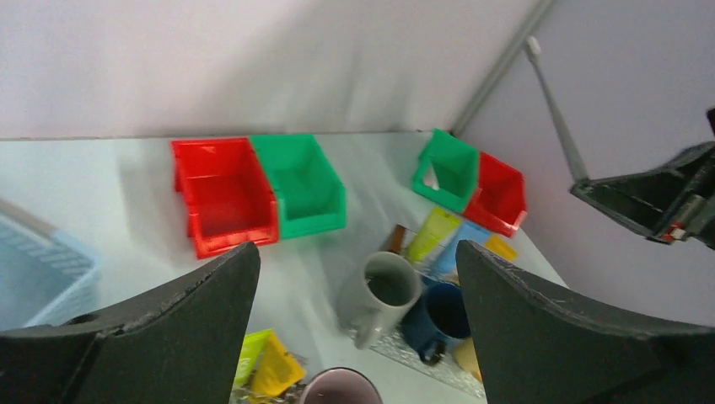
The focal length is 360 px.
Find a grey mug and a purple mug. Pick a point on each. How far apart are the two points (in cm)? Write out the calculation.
Grey mug: at (393, 275), depth ≈ 56.0 cm
Purple mug: at (338, 386), depth ≈ 39.9 cm
Gap across the image ≈ 11.8 cm
Depth gap = 56.0 − 39.9 = 16.1 cm
Total distance = √(gap across the image² + depth gap²) = √(11.8² + 16.1²) = 20.0 cm
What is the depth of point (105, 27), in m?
0.494
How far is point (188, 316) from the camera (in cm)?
8.8
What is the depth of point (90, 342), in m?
0.057
